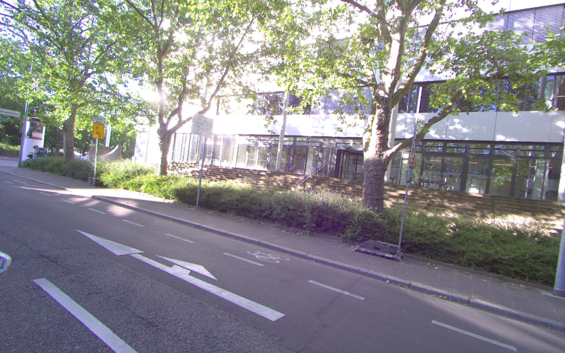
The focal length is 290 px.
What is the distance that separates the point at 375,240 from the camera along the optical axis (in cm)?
818

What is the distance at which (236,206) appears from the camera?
421 inches

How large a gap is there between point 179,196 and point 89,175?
24.1ft

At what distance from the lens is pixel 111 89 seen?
68.5ft

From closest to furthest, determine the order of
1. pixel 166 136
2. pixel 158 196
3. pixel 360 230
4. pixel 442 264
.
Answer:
1. pixel 442 264
2. pixel 360 230
3. pixel 158 196
4. pixel 166 136

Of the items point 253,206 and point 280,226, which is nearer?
point 280,226

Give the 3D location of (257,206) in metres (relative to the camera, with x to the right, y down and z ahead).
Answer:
(-0.94, 0.76, 10.38)

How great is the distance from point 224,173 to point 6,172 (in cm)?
1301

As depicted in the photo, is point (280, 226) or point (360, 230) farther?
point (280, 226)

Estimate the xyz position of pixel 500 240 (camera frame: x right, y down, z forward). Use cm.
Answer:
(569, 142, 760)

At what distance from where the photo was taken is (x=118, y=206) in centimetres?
1083

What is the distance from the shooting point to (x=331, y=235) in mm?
8650

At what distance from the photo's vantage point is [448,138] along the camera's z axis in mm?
18429

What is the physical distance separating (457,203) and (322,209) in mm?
8518

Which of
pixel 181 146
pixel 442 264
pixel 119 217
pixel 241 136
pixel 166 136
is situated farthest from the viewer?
pixel 181 146

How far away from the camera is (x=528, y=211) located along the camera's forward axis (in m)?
12.3

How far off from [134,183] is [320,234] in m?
9.76

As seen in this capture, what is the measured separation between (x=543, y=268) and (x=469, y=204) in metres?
7.70

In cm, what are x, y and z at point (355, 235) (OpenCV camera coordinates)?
(201, 138, 810)

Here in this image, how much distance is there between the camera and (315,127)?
23365 mm

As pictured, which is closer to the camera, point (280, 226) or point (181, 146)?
point (280, 226)

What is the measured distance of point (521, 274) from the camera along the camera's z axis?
6328mm

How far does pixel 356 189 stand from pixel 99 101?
61.5ft
